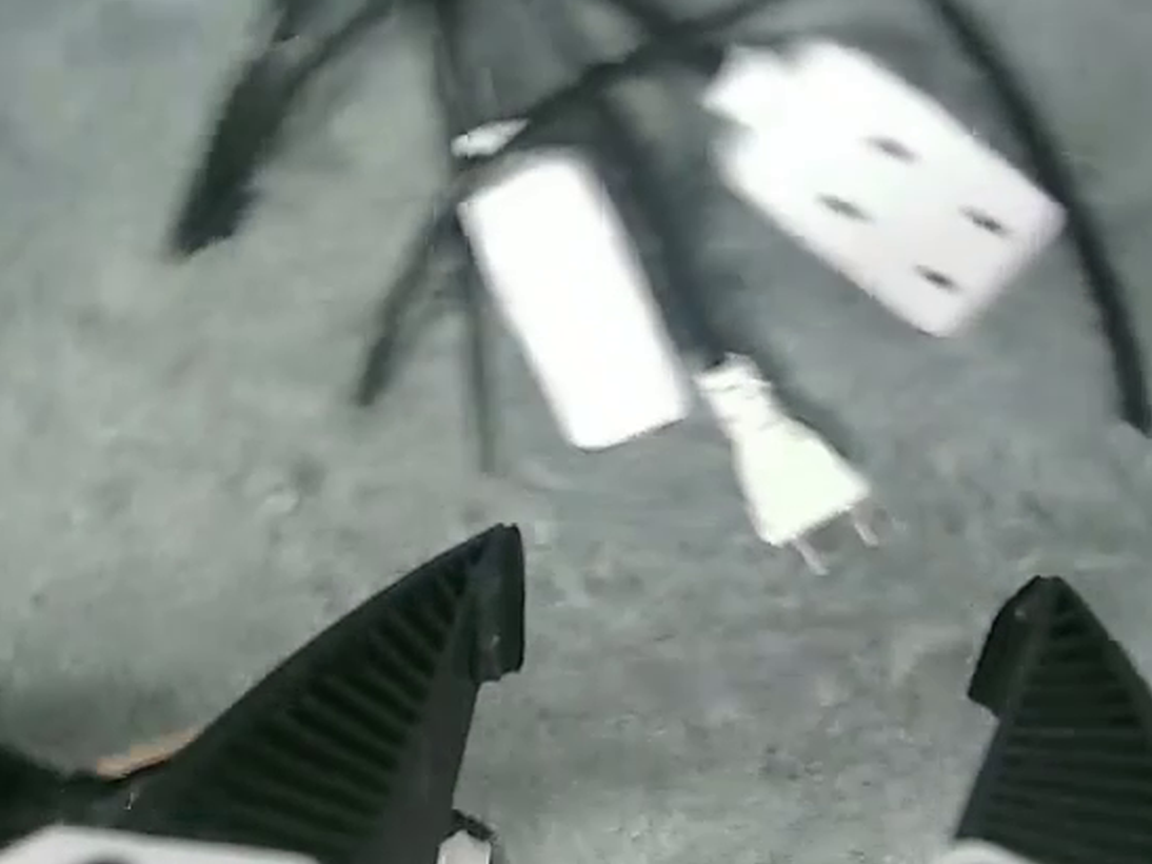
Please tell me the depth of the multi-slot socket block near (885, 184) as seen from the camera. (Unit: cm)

Approximately 18.3 centimeters.

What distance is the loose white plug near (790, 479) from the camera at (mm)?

Depth: 210 millimeters.

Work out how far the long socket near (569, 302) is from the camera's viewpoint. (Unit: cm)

Somewhere near 19.0 centimeters.

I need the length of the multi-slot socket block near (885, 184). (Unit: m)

I'd say 0.073 meters.

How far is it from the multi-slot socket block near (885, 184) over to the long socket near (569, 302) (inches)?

About 2.5 inches apart.

